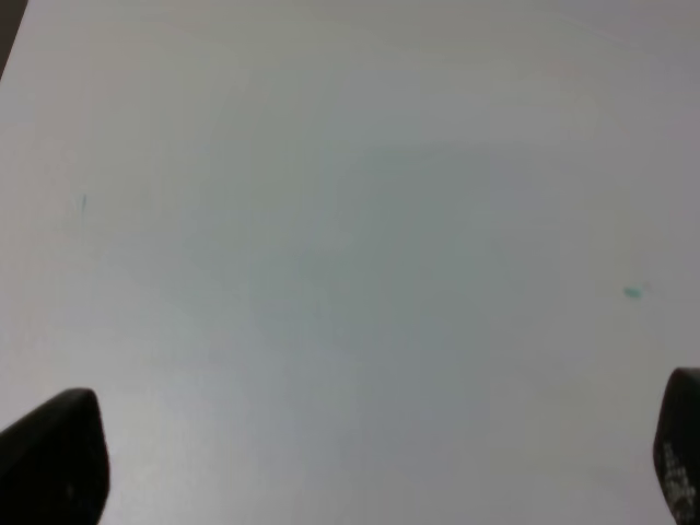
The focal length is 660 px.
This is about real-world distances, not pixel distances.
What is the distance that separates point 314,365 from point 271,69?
0.231 meters

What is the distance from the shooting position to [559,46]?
49.6 centimetres

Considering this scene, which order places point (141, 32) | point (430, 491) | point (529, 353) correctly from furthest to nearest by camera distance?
1. point (141, 32)
2. point (529, 353)
3. point (430, 491)

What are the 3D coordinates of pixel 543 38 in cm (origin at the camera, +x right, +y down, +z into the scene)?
(14.5, -16.5, 50.0)

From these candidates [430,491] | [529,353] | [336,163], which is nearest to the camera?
[430,491]

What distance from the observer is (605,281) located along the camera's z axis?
393mm

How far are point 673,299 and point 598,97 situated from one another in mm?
159

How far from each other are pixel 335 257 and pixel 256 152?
0.097 meters

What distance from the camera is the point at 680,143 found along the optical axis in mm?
447

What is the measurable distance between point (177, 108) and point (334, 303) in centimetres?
18.6

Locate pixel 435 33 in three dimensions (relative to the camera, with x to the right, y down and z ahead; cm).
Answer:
(6.5, -17.0, 50.2)

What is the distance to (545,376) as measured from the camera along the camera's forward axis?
363 mm

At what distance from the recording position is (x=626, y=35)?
50.3 cm

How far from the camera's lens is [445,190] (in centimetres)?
42.7

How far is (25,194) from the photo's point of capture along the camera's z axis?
422mm

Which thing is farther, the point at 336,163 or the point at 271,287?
the point at 336,163

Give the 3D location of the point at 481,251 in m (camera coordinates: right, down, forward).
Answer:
(0.081, -0.005, 0.404)

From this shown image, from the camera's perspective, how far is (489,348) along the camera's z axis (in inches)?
14.60

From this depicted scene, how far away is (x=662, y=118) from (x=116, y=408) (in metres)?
0.393

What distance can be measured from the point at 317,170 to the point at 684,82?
0.270m

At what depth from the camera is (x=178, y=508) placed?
0.325 metres

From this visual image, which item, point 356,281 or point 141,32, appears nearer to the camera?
point 356,281

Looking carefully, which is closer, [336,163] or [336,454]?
[336,454]
